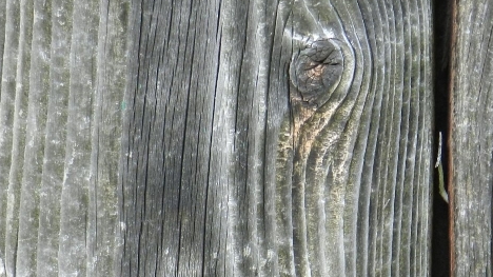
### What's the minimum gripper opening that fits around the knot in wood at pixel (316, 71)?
1.6 centimetres

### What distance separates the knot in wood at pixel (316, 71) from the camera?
The knot in wood at pixel (316, 71) sits about 37.1 centimetres away.

